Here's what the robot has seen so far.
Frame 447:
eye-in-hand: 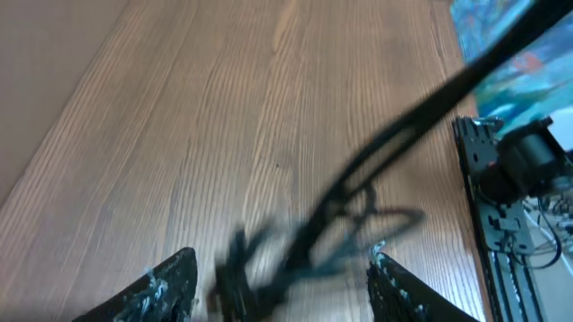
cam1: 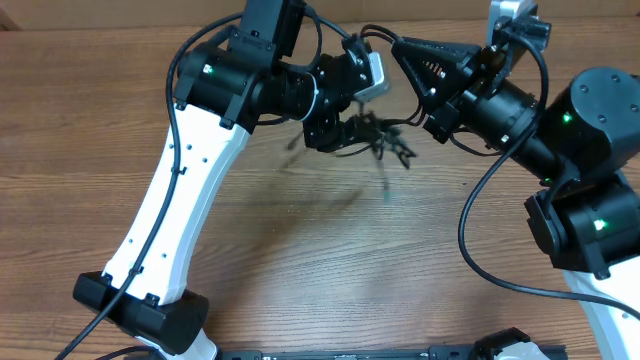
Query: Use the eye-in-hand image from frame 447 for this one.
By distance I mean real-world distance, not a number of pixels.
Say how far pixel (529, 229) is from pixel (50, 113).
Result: 828 mm
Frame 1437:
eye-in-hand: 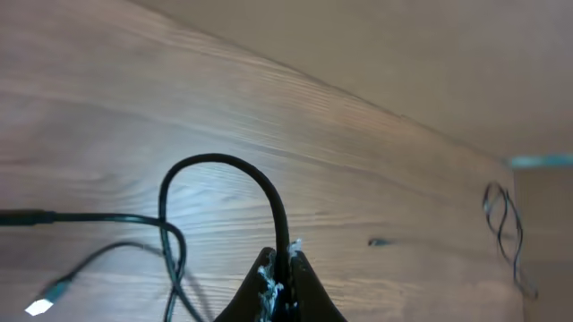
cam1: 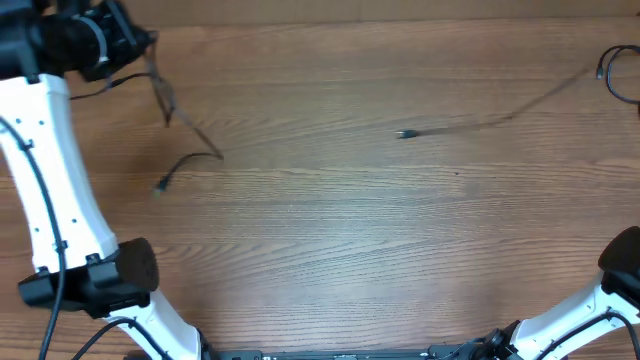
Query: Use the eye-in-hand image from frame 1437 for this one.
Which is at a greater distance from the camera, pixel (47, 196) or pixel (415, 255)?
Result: Pixel (415, 255)
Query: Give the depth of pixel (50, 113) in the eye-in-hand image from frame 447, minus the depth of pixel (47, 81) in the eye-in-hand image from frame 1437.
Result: 166 mm
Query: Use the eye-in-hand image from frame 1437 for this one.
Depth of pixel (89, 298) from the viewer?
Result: 350 mm
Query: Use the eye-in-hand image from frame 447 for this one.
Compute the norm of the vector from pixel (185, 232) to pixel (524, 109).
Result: 1244 mm
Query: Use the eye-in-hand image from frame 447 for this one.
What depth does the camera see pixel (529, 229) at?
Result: 437 mm
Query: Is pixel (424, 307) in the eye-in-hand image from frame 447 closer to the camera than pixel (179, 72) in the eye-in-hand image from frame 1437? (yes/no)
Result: Yes
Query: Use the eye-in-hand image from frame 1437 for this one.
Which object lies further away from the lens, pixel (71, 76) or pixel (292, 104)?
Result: Pixel (292, 104)
